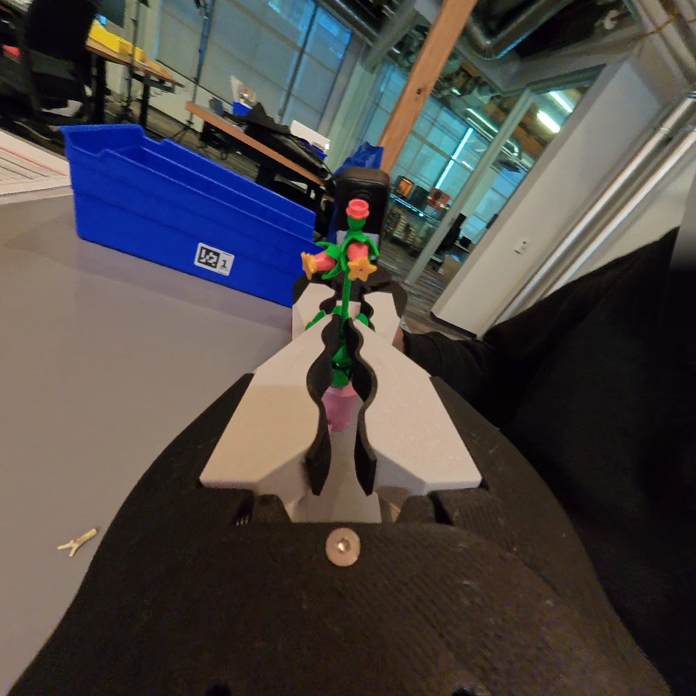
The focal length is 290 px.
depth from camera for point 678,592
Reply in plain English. Close to 194 mm.
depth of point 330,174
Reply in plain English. Depth: 1469 mm.
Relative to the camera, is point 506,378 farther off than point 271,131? No.
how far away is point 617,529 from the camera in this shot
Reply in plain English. 228 mm or so.
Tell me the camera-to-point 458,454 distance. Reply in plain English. 70 mm or so.
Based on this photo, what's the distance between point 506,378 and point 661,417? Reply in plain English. Looks like 159 mm.
